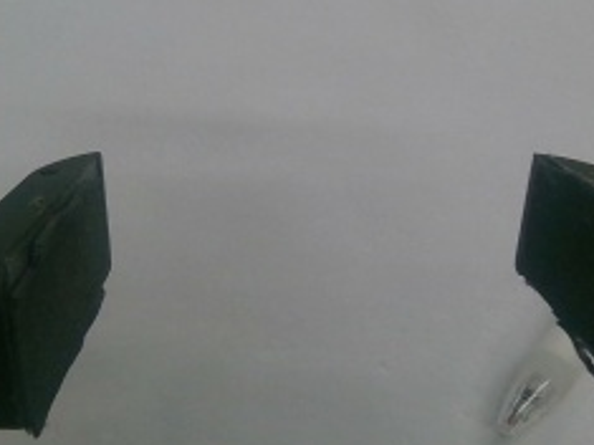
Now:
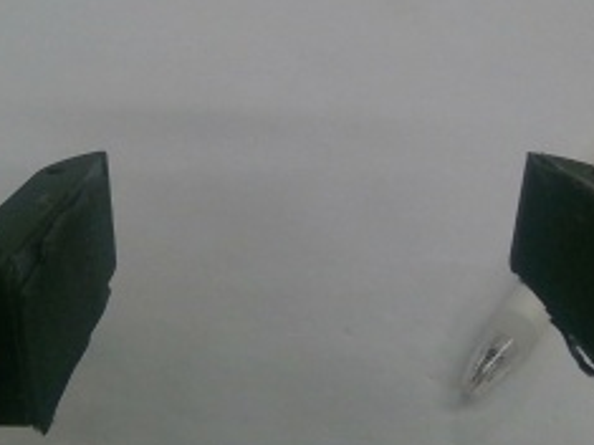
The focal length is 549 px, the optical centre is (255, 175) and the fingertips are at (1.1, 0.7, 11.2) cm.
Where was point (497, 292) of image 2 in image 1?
[531, 330]
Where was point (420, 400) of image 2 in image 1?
[451, 434]
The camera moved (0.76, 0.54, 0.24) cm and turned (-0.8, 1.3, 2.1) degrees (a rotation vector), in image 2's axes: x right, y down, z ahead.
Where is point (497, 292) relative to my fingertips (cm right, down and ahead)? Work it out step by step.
Same point in image 1: (531, 330)
Lens distortion: small
With the camera's turn undone = (531, 330) rotated by (0.8, -1.3, -2.1) degrees = (520, 310)
Parallax in x = 520 − 497 = 23 px
Pixels from centre = 520 − 255 = 265 px
Depth = (focal length × move right − pixels from centre × move ahead) / parallax = (549 × 0.76 − 265 × 0.24) / 23 = (417.24 − 63.6) / 23 = 353.64 / 23 = 15.4 cm
Right of the camera = (x − centre x) × depth / focal length = (497 − 255) × 15.4 / 549 = 6.8 cm
Down from the camera = (y − centre y) × depth / focal length = (292 − 175) × 15.4 / 549 = 3.3 cm
Offset = (right, down, depth) − fingertips = (6.8, 3.3, 15.4) − (1.1, 0.7, 11.2) = (5.7, 2.6, 4.2) cm
Between the fingers? no
